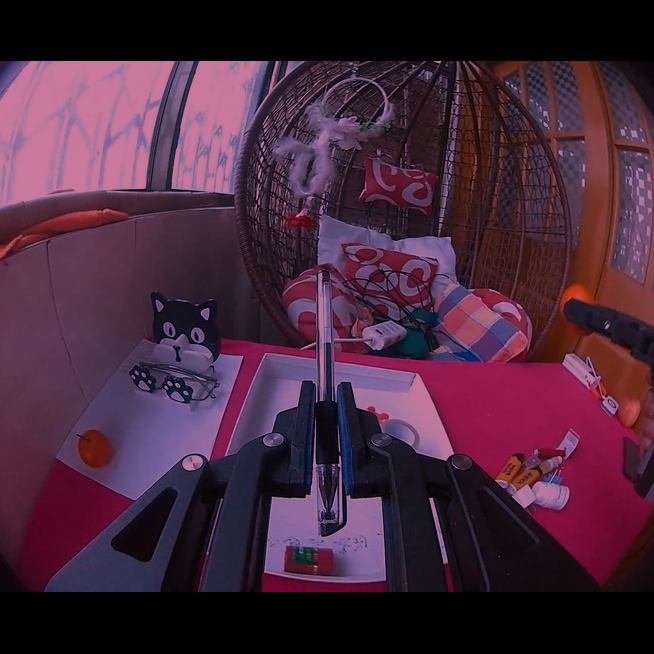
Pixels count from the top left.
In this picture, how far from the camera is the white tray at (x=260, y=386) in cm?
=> around 36.1 cm
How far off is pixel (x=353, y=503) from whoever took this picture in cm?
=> around 23.2 cm
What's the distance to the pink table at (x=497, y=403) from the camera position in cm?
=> around 41.6 cm
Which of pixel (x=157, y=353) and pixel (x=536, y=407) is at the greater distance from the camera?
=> pixel (x=536, y=407)
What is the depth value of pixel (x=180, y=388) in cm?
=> around 29.3 cm
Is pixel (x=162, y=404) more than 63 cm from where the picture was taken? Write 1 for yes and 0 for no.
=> 0
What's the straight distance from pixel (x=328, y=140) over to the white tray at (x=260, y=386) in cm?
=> around 57.5 cm
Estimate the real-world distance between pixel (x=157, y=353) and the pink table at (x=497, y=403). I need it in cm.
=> around 61.3 cm
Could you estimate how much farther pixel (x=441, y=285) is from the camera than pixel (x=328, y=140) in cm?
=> around 38.4 cm
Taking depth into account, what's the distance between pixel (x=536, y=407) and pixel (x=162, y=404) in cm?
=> around 68.5 cm
